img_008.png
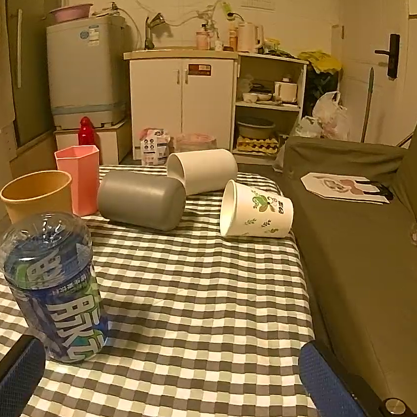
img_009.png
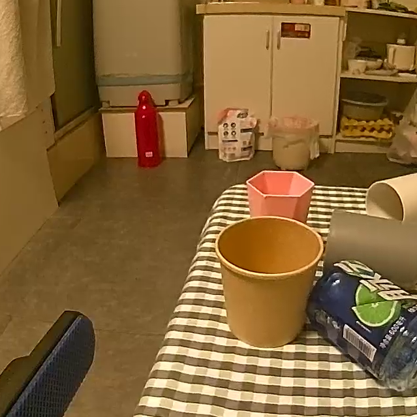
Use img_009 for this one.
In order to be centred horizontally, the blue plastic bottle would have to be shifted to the left.
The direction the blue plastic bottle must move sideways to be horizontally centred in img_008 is right.
